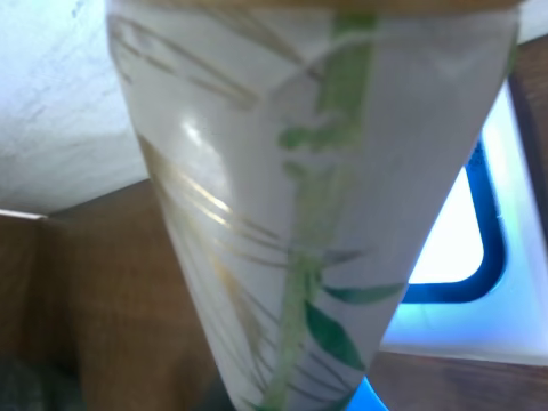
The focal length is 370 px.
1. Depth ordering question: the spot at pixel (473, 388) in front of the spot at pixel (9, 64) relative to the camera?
Yes.
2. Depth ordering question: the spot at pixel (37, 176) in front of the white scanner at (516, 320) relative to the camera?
No.
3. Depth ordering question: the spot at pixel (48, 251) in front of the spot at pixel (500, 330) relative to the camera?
No.
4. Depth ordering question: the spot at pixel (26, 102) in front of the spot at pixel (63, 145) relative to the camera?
Yes.
